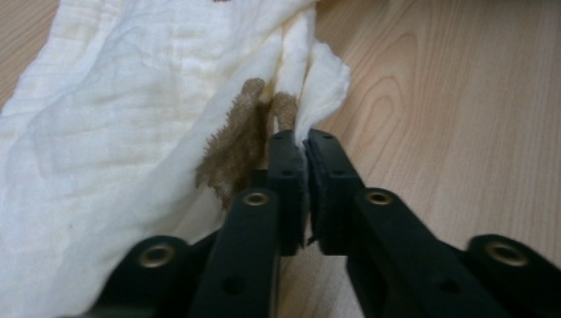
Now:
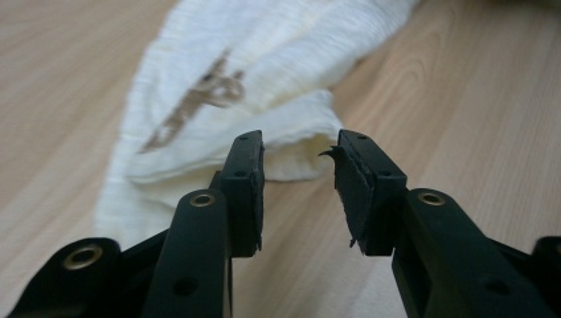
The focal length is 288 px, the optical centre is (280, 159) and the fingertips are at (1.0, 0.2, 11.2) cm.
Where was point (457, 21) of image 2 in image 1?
[435, 11]
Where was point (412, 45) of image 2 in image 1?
[382, 55]
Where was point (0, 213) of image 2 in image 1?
out of view
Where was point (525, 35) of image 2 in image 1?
[524, 22]
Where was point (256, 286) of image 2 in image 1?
out of view
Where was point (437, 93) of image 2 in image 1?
[422, 123]
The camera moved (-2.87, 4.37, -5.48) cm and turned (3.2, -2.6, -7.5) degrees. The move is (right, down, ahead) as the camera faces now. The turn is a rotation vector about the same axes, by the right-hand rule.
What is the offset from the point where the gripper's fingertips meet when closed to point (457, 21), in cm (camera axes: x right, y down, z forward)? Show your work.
Same point in image 1: (435, 11)
Lens distortion: small
Without the rotation = (435, 11) rotated by (-3.2, 2.6, 7.5) degrees = (465, 49)
Shift in y = 49 - 21 = 28 px
Pixels from centre = 49 - 159 = -110 px
Depth = (focal length * move down - pixels from centre * move ahead) / shift = (288 * 4.37 - (-110) * (-5.48)) / 28 = (1258.56 - 602.8) / 28 = 655.76 / 28 = 23.4 cm
Right of the camera ≈ 14.5 cm
Down from the camera ≈ -11.3 cm
From the fingertips = (right, down, depth) - fingertips = (14.5, -11.3, 23.4) - (1.0, 0.2, 11.2) = (13.5, -11.5, 12.2) cm
Would closing now pinch that exact spot? no
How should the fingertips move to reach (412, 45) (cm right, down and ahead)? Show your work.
Same point in image 1: (382, 55)
Lens distortion: small
Without the rotation = (382, 55) rotated by (-3.2, 2.6, 7.5) degrees = (407, 86)
Shift in y = 86 - 45 = 41 px
Pixels from centre = 86 - 159 = -73 px
Depth = (focal length * move down - pixels from centre * move ahead) / shift = (288 * 4.37 - (-73) * (-5.48)) / 41 = (1258.56 - 400.04) / 41 = 858.52 / 41 = 20.9 cm
Right of the camera = (x - centre x) * depth / focal length = (412 - 280) * 20.9 / 288 = 9.6 cm
Down from the camera = (y - centre y) * depth / focal length = (45 - 159) * 20.9 / 288 = -8.3 cm
From the fingertips = (right, down, depth) - fingertips = (9.6, -8.3, 20.9) - (1.0, 0.2, 11.2) = (8.6, -8.5, 9.7) cm
Would closing now pinch that exact spot? no
